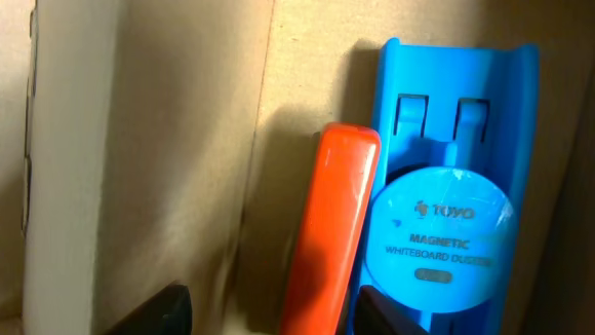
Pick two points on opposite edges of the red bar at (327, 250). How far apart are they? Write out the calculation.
Real size ≈ 1.9 cm
Endpoints: (297, 243), (354, 256)
Apparent size = √((354 - 297)² + (256 - 243)²) = 58 px
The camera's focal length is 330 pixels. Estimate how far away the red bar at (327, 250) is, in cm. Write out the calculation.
Depth = focal length × real size / apparent size = 330 × 1.9 / 58 = 10.8 cm
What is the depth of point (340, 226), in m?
0.110
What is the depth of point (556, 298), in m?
0.128
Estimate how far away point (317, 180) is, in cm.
11.0
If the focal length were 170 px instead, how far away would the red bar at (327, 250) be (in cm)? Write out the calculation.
Depth = focal length × real size / apparent size = 170 × 1.9 / 58 = 5.6 cm
